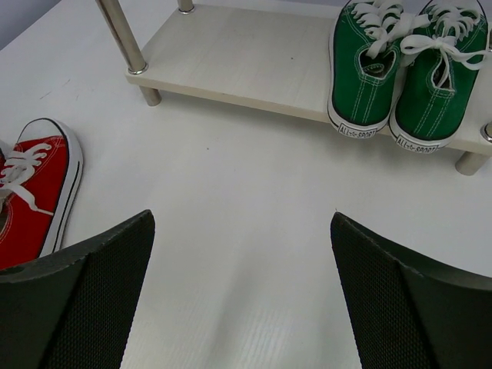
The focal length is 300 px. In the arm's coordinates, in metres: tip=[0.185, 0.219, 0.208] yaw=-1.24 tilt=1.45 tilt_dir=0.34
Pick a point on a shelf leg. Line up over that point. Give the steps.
Shelf leg: pixel (111, 11)
Where the gripper would land: (268, 303)
Gap right in the picture ≈ -0.166 m
Gap up in the picture ≈ 0.304 m
Picture right, in the arm's axes = (cos(yaw), sin(yaw)) = (cos(-1.24), sin(-1.24)) = (0.325, -0.946)
Picture up, in the arm's axes = (-sin(yaw), cos(yaw)) = (0.946, 0.325)
Move = gap right × picture right + gap up × picture up = -0.166 × (0.325, -0.946) + 0.304 × (0.946, 0.325) = (0.234, 0.256) m
Goal = tip + move = (0.185, 0.219) + (0.234, 0.256) = (0.419, 0.475) m
Distance to move = √(0.234² + 0.256²) = 0.347 m
Lined up before moving (within 0.02 m)? 0.347 ≥ 0.02, so no
